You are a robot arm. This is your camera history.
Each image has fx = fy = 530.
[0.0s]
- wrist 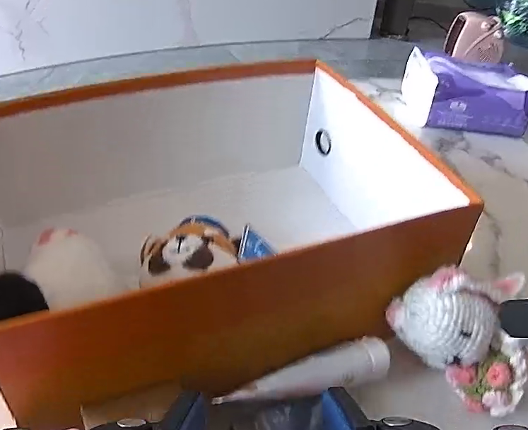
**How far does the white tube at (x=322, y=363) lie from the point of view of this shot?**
294 mm

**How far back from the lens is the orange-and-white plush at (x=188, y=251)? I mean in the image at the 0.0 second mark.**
315 mm

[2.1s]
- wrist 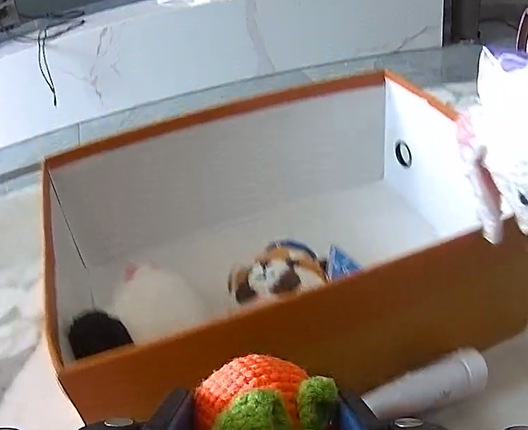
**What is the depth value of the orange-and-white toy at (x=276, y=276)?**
313 mm

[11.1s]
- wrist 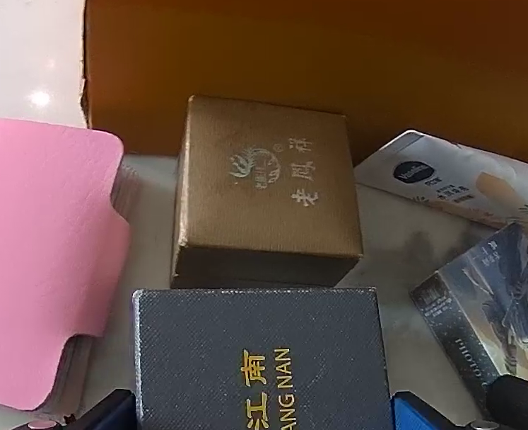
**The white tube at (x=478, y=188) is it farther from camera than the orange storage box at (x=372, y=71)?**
Yes

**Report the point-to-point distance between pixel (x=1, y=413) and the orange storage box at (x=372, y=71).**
168 mm

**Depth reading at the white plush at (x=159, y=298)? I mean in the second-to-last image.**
306 mm

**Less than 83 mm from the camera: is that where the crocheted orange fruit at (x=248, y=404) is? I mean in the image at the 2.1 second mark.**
No

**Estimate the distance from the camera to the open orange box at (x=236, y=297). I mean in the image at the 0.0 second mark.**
252 mm

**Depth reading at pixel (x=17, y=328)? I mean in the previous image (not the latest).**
392 mm

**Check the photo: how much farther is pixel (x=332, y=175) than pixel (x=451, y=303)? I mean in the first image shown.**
199 mm

